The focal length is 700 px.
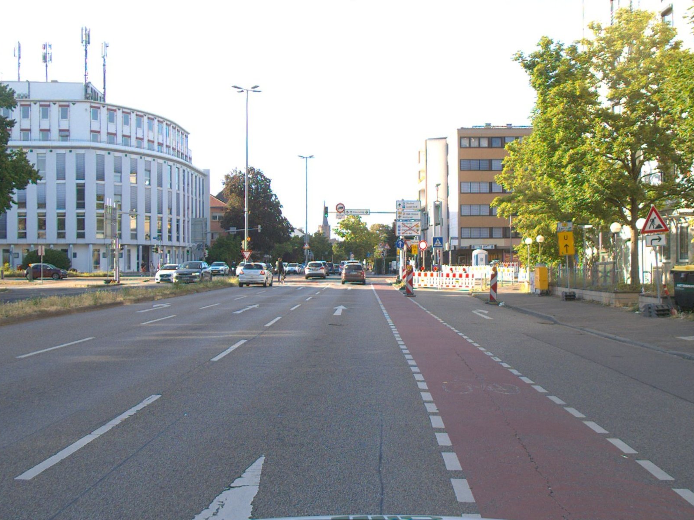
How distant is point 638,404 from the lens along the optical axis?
7862 millimetres

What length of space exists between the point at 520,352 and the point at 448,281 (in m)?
31.2

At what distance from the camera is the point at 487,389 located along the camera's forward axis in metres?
8.63

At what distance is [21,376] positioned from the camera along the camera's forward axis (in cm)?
928

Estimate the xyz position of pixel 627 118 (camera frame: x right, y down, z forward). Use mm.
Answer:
(9614, -4645, 23962)

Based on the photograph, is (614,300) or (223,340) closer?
(223,340)

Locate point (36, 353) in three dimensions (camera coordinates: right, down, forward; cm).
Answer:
(-518, 148, 1170)

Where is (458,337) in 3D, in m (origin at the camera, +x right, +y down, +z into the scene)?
(2.35, 1.56, 14.80)

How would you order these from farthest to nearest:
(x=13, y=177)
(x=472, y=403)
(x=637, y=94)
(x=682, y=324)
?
(x=13, y=177), (x=637, y=94), (x=682, y=324), (x=472, y=403)

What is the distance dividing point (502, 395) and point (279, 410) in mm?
2709

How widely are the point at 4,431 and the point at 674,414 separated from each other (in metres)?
6.58

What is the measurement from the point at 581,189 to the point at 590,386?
16.8 meters

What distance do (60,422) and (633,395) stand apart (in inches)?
251

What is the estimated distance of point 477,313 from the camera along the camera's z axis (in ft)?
74.7

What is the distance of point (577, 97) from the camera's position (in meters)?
23.5

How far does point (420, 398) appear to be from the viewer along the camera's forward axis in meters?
8.10

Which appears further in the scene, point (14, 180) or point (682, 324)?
point (14, 180)

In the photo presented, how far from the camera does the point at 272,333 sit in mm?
15343

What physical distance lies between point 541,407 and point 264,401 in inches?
119

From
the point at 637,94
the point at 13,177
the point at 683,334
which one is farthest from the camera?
the point at 13,177

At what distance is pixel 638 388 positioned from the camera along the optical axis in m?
8.89

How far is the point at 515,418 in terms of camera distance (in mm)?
7044

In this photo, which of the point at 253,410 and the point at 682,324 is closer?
the point at 253,410
